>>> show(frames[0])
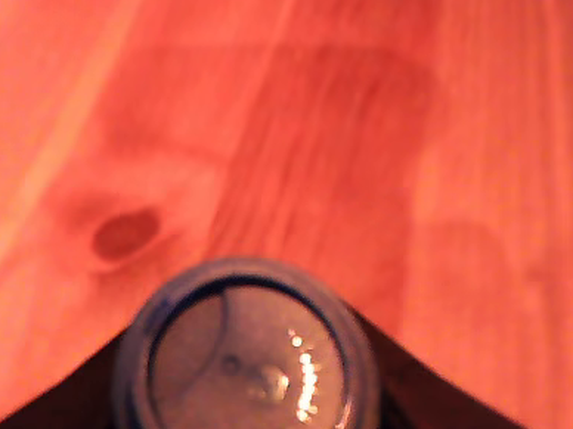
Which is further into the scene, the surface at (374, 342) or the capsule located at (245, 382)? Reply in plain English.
Of the surface at (374, 342) and the capsule located at (245, 382), the camera is farther from the surface at (374, 342).
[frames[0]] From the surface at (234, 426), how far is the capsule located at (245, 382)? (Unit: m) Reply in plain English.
The real-world distance between the surface at (234, 426) and the capsule located at (245, 382) is approximately 0.005 metres.
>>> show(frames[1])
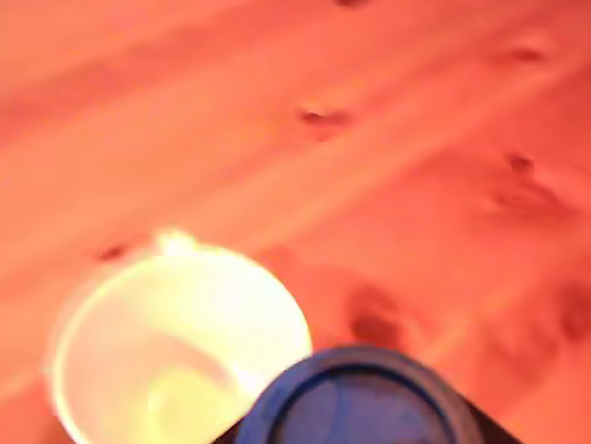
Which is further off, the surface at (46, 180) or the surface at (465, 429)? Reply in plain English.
For the surface at (46, 180) versus the surface at (465, 429), the deeper object is the surface at (46, 180).
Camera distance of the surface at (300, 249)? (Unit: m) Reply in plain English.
Along the camera's viewing axis, the surface at (300, 249) is 0.344 metres out.
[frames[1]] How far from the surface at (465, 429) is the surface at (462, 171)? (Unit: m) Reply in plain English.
The vector from the surface at (462, 171) to the surface at (465, 429) has a length of 0.313 metres.
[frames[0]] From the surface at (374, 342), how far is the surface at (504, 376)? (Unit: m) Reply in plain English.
Going straight from the surface at (374, 342) to the surface at (504, 376) covers 0.083 metres.
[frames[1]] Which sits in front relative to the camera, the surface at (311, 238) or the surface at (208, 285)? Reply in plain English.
In the depth comparison of the surface at (311, 238) and the surface at (208, 285), the closer one is the surface at (208, 285).
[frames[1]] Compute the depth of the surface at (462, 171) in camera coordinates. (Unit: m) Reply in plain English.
Measured from the camera, the surface at (462, 171) is 0.385 metres away.
